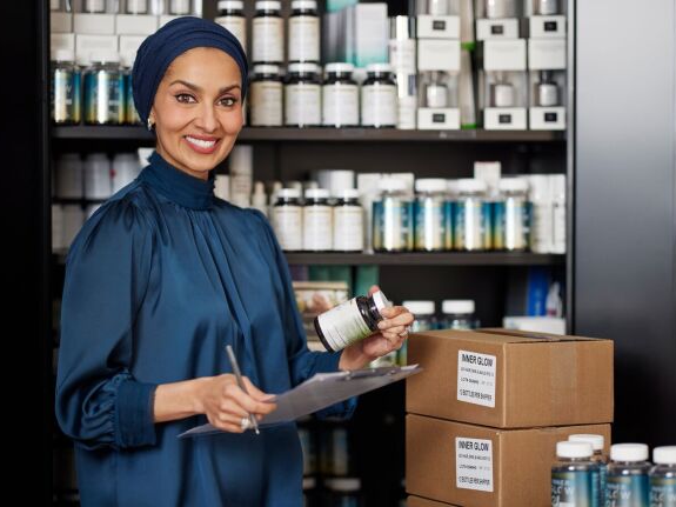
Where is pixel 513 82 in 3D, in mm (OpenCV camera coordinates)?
(522, -508, 3296)

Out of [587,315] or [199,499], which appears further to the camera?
[587,315]

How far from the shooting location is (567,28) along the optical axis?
3083mm

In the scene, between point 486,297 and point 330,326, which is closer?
point 330,326

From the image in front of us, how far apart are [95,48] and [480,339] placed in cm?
155

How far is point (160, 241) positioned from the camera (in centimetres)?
212

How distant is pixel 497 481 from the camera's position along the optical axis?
2067 mm

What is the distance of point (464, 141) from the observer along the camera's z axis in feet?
11.7

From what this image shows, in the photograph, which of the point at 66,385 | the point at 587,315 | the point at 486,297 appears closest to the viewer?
the point at 66,385

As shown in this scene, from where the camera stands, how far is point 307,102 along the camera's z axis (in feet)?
10.5

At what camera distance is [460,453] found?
2149 mm

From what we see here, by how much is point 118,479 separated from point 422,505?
620mm

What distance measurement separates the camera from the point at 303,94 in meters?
3.20

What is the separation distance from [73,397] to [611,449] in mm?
935

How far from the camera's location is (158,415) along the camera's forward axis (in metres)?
1.93

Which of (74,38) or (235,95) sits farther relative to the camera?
(74,38)

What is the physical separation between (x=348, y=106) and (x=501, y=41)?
0.49 metres

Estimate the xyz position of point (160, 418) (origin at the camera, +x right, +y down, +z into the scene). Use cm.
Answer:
(-31, 29, 193)

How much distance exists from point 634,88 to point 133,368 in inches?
63.4

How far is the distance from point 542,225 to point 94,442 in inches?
67.3

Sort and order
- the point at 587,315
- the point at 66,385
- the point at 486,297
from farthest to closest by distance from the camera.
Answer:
1. the point at 486,297
2. the point at 587,315
3. the point at 66,385

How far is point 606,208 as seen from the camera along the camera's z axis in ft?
9.83

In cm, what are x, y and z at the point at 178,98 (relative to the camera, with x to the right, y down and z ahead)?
(-31, -30, 217)
